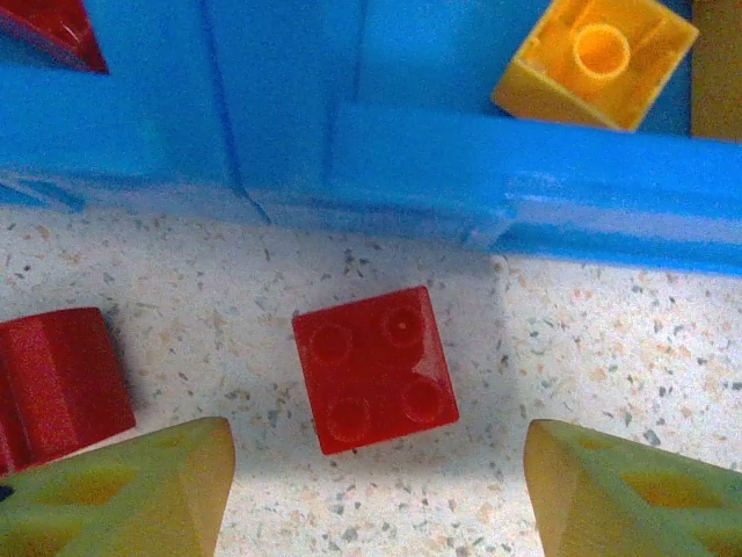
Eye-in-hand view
In this image, is the square red plastic brick narrower than 6cm? (yes/no)
Yes.
From where this photo was taken, how far away is the glossy blue plastic bin in centimeters?
It's roughly 6.7cm from the lens.
